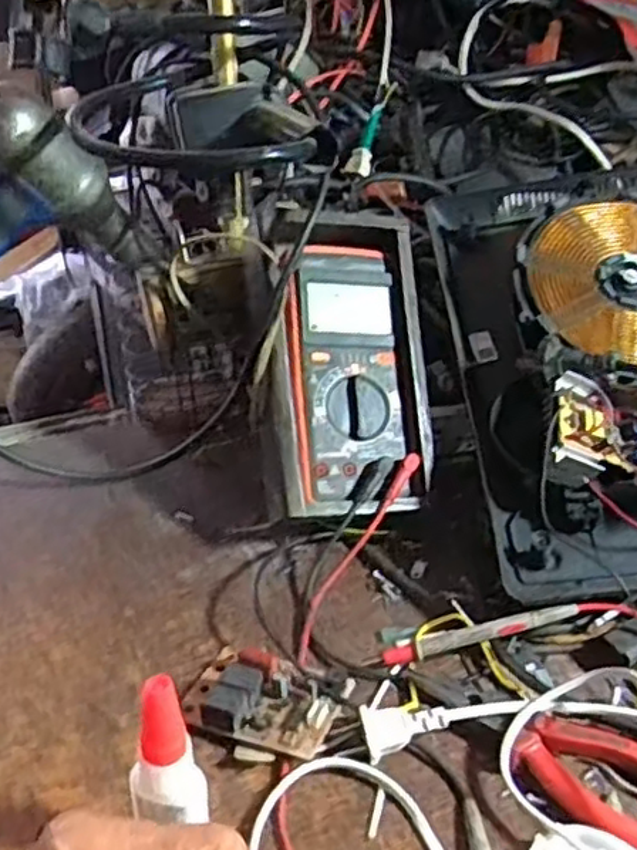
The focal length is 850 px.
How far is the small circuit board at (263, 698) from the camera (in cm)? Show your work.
Edge pixels: (200, 673), (324, 749)
Real span: about 7.6 cm
Span in the image = sqrt((324 - 200)^2 + (749 - 673)^2) = 145 px
Distance = focal length * real span / span in the image = 850 * 7.6 / 145 = 44.6 cm
